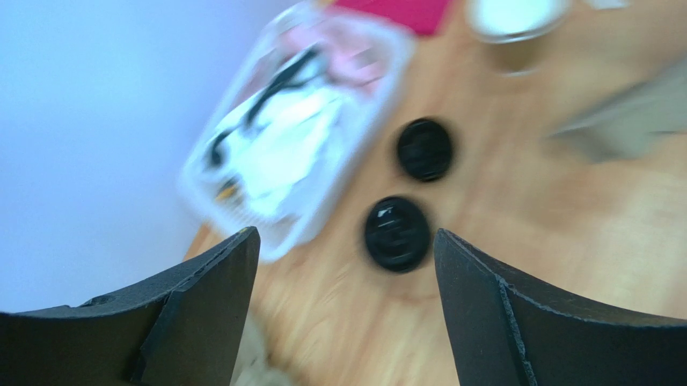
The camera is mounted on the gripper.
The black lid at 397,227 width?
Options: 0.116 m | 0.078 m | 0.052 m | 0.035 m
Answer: 0.078 m
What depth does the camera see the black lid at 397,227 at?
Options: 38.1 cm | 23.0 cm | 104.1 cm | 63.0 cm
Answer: 38.1 cm
